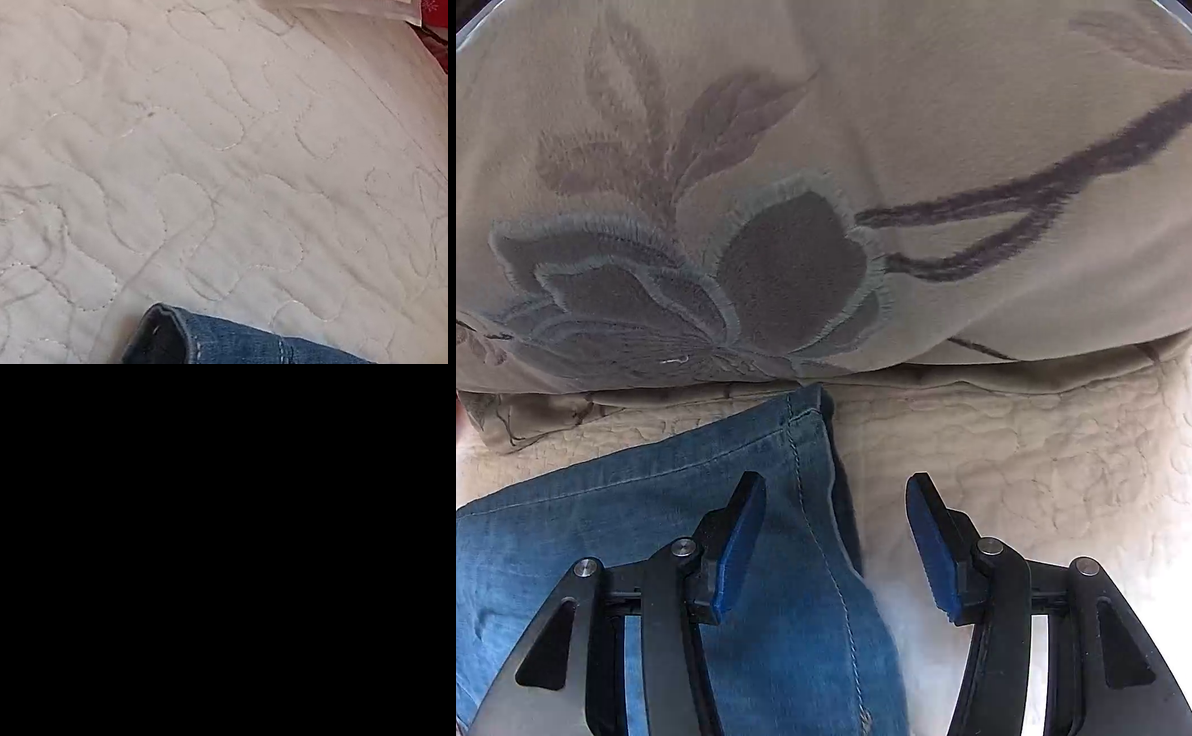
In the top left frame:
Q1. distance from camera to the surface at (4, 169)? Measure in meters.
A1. about 0.111m

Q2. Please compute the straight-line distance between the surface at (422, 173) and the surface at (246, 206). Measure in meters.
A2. about 0.096m

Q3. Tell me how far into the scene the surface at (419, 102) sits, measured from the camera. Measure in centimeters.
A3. about 19.9cm

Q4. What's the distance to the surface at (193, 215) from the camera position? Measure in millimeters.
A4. about 130mm

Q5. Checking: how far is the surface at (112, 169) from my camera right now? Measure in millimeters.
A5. about 123mm

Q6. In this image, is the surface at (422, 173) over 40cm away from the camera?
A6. nope

